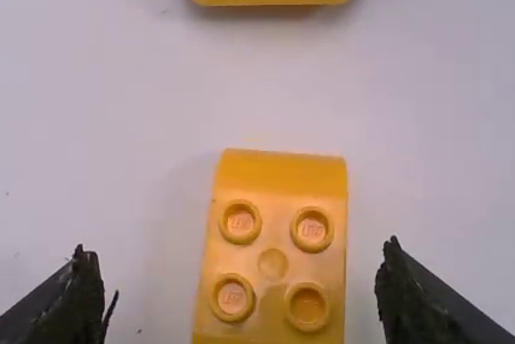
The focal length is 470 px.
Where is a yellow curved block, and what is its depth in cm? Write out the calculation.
Pixel: (268, 328)
Edge pixels: (202, 270), (344, 274)
Size in pixels = √((344 − 202)² + (274 − 270)²) = 142 px
True size ≈ 3.1 cm
Distance from the camera = focal length × true size ÷ size in pixels = 470 × 3.1 ÷ 142 = 10.3 cm
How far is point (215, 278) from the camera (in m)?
0.10
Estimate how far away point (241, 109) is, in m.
0.14
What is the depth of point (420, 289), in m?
0.07
